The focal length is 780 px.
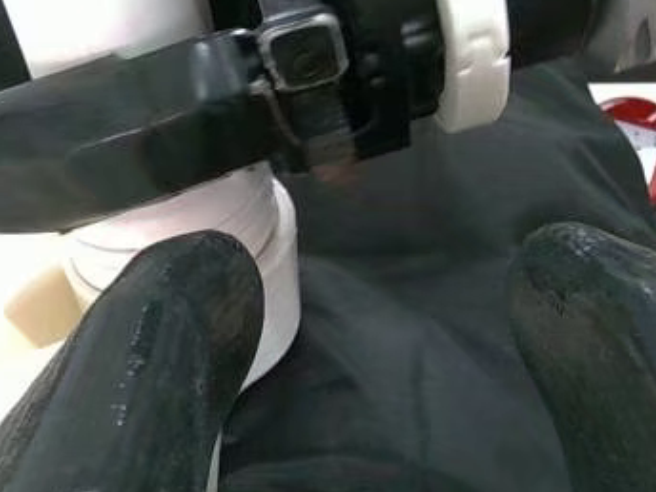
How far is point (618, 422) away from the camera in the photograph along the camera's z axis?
72 millimetres

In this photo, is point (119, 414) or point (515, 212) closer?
point (119, 414)

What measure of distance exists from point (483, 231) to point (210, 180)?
0.353 feet

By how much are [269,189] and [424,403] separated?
0.195ft

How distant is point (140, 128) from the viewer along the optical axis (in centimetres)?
12.1

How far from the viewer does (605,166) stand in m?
0.235

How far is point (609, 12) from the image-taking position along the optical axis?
14.3 centimetres

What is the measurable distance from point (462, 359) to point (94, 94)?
107 millimetres

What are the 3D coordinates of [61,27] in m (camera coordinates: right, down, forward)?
(-0.045, -0.037, 0.129)

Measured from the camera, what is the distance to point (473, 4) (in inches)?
5.01

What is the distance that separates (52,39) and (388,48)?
0.057m

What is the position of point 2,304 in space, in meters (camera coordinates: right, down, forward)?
(-0.080, 0.014, 0.189)

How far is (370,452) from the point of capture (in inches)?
6.59

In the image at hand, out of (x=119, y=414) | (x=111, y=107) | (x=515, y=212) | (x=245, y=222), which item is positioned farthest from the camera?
(x=515, y=212)

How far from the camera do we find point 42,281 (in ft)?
0.609

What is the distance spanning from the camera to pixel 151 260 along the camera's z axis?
0.089 m

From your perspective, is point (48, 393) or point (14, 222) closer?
point (48, 393)

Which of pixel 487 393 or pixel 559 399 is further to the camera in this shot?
pixel 487 393

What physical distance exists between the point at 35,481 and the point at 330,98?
0.087 metres

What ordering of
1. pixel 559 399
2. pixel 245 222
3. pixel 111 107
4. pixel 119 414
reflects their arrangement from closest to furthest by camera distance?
pixel 119 414 < pixel 559 399 < pixel 111 107 < pixel 245 222

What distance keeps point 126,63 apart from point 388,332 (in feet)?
0.319

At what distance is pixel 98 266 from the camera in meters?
0.159

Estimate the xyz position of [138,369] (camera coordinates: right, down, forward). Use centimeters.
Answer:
(-1.6, 1.1, 6.7)
